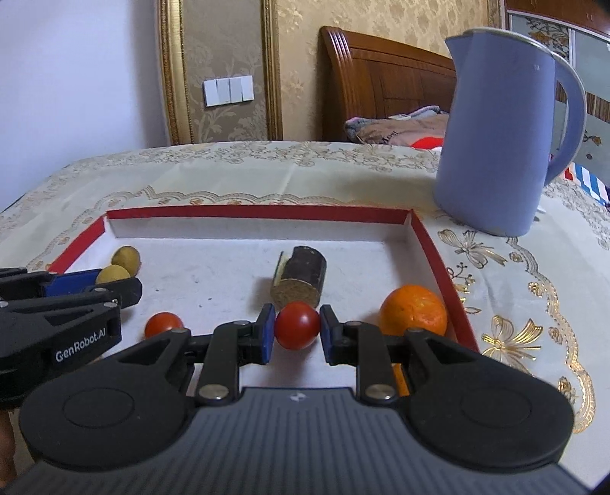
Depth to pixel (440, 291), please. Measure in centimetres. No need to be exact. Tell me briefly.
Looks like 18 centimetres.
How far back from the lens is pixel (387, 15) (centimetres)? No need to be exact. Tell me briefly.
Roughly 105 centimetres from the viewpoint.
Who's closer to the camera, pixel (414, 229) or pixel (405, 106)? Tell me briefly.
Closer: pixel (414, 229)
